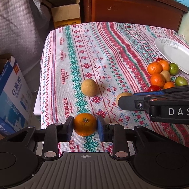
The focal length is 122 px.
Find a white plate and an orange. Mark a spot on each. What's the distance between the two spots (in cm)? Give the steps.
White plate: pixel (184, 58), depth ≈ 29.0 cm
Orange: pixel (85, 124), depth ≈ 13.4 cm
Gap in the image plane ≈ 34.5 cm
Depth gap = 29.0 - 13.4 = 15.6 cm
Distance = √(gap in the image plane² + depth gap²) = √(34.5² + 15.6²) = 37.9 cm
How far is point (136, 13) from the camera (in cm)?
37.2
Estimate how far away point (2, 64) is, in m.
0.399
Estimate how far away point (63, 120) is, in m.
0.171
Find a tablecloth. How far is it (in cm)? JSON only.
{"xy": [102, 55], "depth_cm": 27.7}
